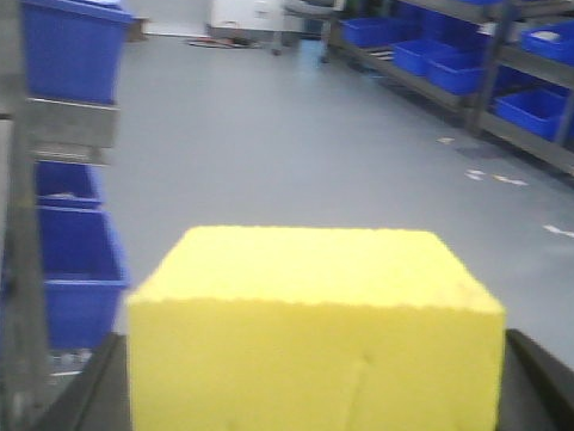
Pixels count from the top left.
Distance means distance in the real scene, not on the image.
What is the distance between point (x=357, y=198) and point (x=498, y=196), measured point to point? Answer: 0.84 m
How far off is point (x=357, y=198) from whoever took this picture? Answer: 2.92 m
Let me know the depth of point (x=444, y=342). Answer: 0.08 m
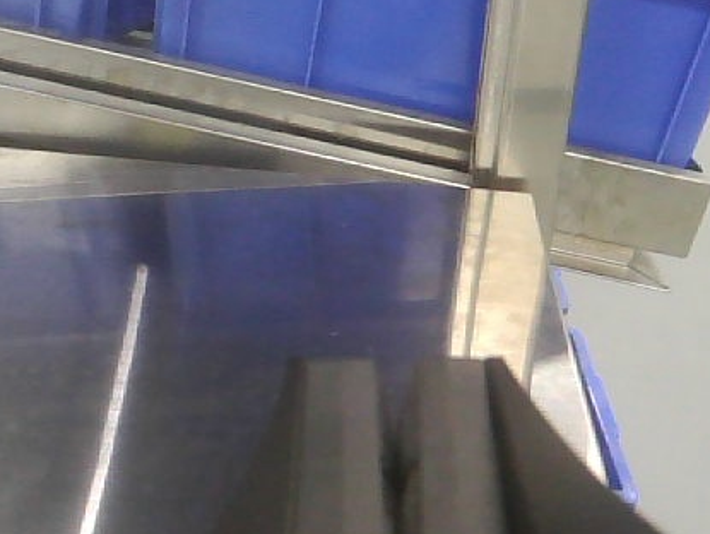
What is the distance between point (x=620, y=206) and point (x=661, y=50), measured point to point? Answer: 0.13 m
How far off is point (x=353, y=41) from whoever took this picture? Answer: 0.65 m
Let me know the depth of point (x=366, y=166). Answer: 0.62 m
